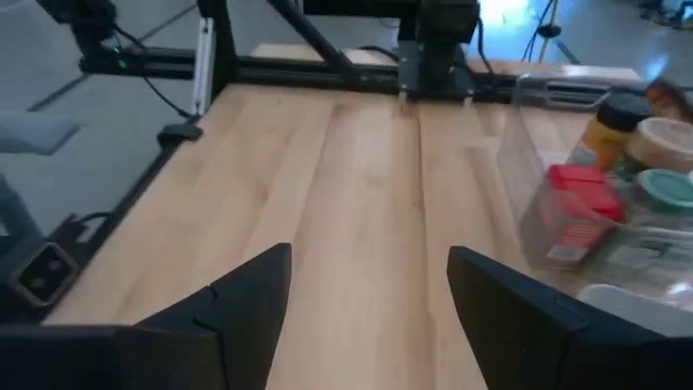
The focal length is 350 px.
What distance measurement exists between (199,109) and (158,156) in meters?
0.117

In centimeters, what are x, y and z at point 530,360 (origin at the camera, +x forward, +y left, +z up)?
(6.7, -3.6, -3.1)

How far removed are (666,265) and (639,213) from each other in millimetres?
58

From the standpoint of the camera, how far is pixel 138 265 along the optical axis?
0.345 meters

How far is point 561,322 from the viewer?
6.0cm

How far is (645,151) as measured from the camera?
31.6cm

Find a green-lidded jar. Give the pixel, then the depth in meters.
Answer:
(666, 190), 0.269 meters

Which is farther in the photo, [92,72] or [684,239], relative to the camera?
[92,72]

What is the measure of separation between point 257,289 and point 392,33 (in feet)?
2.920

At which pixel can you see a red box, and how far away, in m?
(580,211), 0.290 m

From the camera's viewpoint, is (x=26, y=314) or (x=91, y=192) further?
(x=91, y=192)

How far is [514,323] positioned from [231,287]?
59 millimetres

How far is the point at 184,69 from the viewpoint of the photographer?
0.623m

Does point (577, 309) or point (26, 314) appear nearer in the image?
point (577, 309)

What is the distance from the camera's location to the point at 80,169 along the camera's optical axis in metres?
0.463

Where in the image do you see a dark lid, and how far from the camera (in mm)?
[625,109], 347 mm

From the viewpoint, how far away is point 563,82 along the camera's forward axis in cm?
60.4

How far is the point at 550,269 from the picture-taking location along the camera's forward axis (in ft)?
1.113

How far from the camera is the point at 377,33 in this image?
841 millimetres

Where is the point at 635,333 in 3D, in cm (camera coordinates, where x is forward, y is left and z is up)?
(5.7, -4.8, -2.2)
